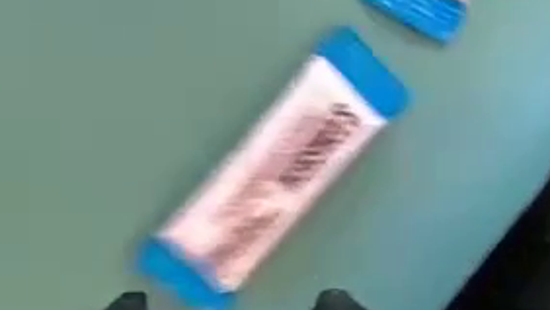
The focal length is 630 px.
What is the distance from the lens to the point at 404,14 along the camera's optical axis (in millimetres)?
206

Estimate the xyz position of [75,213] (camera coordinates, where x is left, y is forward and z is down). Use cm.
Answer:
(6.2, 18.9, 1.8)

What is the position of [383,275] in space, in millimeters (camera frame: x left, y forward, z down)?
(-36, 222, 42)

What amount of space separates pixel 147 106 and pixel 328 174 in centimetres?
6.1

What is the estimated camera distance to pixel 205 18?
0.192 metres

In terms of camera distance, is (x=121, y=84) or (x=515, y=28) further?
(x=515, y=28)

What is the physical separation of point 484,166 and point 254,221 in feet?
0.273

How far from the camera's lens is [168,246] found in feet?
0.633

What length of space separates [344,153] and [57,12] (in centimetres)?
9.6

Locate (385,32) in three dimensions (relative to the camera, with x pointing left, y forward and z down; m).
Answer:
(-0.033, 0.208, -0.037)

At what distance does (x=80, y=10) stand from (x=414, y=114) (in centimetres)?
10.9

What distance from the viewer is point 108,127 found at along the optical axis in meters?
0.188

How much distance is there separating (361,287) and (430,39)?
0.275 ft

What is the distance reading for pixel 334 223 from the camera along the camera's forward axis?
0.701 feet

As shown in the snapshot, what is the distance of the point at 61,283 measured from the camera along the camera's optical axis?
0.191m

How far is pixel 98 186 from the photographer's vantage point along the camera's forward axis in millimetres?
190

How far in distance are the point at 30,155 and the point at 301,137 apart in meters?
0.082

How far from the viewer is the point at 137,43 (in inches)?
7.35

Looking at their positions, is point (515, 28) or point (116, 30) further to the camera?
point (515, 28)

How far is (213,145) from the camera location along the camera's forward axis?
0.648 ft
